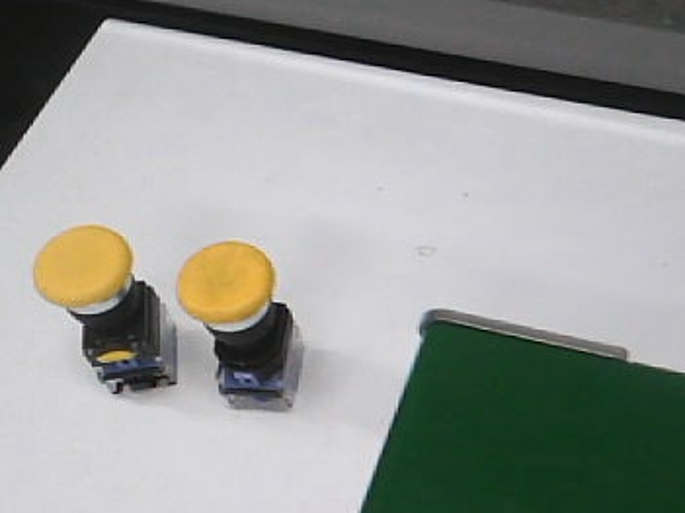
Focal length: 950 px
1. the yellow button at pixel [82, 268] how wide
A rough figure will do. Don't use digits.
four centimetres
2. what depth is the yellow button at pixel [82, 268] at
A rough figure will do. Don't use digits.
thirty-seven centimetres
